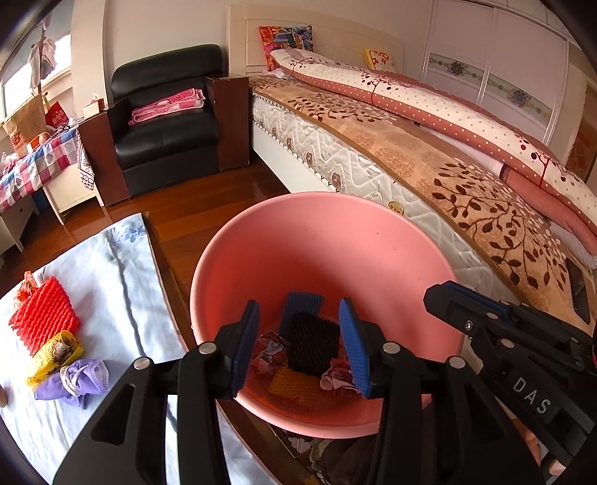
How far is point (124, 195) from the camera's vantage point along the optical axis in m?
0.974

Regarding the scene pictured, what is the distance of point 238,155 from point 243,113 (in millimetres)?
246

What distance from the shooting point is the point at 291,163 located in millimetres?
868

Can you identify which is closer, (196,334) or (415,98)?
(196,334)

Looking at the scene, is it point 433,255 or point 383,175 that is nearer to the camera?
point 433,255

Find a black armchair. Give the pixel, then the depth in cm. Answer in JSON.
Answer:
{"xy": [168, 123], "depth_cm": 89.8}

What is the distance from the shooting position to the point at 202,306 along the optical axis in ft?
0.487

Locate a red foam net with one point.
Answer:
[44,315]

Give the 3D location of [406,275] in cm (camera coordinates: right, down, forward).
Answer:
(11.9, 3.3, 23.7)

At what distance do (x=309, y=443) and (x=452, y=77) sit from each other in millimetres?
3184

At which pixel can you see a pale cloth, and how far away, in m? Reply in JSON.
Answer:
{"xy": [122, 283], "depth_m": 0.171}

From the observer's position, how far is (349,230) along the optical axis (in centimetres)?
26.2

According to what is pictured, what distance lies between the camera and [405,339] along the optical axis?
228mm

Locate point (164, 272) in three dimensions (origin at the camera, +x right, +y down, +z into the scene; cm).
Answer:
(-13.2, 2.6, 19.7)

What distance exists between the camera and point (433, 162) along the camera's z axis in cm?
40.9

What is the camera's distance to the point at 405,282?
238mm

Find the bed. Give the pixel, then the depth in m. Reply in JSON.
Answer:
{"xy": [430, 157], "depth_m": 0.425}

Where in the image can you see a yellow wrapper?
(54,356)

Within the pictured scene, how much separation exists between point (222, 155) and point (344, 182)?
0.817m

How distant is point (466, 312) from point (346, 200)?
17.2cm

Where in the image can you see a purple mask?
[80, 380]

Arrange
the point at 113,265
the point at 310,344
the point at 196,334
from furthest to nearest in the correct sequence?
the point at 310,344, the point at 113,265, the point at 196,334

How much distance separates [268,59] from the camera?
119.0cm
